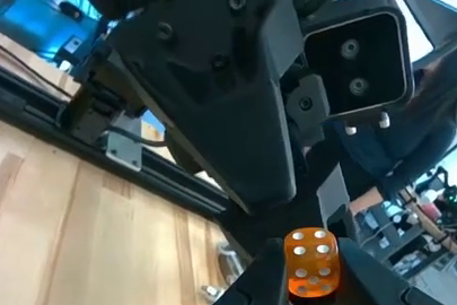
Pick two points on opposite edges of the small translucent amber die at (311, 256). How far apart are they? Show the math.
Real size ≈ 2.0 cm
Edges: (309, 227), (316, 299)
Size in the image = √((316 - 309)² + (299 - 227)²) = 72 px
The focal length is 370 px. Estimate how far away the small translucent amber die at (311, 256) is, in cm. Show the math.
Depth = focal length · real size / size in the image = 370 · 2.0 / 72 = 10.3 cm
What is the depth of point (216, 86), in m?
0.110
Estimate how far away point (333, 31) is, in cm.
16.2
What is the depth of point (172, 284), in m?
0.440
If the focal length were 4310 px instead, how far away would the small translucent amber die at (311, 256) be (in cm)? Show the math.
Depth = focal length · real size / size in the image = 4310 · 2.0 / 72 = 119.7 cm
